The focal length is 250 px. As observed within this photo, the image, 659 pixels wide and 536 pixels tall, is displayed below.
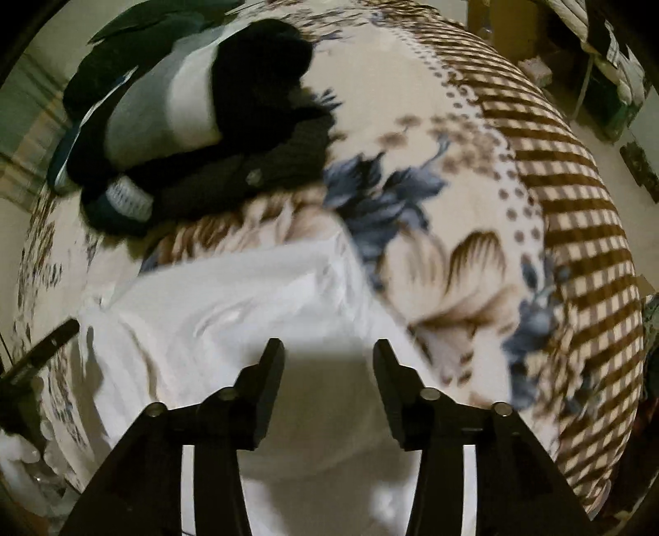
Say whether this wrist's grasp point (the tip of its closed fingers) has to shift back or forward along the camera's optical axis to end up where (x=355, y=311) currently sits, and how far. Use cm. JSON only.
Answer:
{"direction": "forward", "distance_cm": 5.2}

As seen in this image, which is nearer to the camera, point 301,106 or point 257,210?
point 301,106

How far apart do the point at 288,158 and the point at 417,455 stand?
252mm

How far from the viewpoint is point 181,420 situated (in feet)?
0.207

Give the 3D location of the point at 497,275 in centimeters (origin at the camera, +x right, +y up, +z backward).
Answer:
(13.2, 0.3, -16.6)

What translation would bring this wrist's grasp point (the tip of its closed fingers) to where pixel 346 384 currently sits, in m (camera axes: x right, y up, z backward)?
(0.012, -0.039, -0.042)

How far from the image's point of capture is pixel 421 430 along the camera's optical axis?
0.225 feet

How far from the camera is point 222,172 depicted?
177mm

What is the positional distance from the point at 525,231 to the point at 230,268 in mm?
258

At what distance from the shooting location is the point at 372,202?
195 millimetres

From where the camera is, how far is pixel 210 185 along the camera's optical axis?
0.183 meters

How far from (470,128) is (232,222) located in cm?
25.4

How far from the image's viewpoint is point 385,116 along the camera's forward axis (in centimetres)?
21.2

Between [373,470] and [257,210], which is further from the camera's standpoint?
[257,210]

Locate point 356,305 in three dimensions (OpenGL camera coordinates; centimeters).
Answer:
(2.0, -1.9, -18.2)

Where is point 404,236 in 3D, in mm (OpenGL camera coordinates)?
(58, 33, -185)

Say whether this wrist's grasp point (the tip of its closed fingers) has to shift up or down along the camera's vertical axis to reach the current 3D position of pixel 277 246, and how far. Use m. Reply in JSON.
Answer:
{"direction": "up", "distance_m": 0.063}

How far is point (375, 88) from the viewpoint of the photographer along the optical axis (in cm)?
22.4

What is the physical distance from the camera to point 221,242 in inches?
8.30

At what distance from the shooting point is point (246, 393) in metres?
0.078

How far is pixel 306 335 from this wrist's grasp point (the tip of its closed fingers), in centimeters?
5.7

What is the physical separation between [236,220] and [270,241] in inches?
1.64

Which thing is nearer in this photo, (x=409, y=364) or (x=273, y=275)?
(x=409, y=364)

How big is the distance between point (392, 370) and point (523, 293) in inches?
5.88

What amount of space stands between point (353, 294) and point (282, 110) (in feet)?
0.495
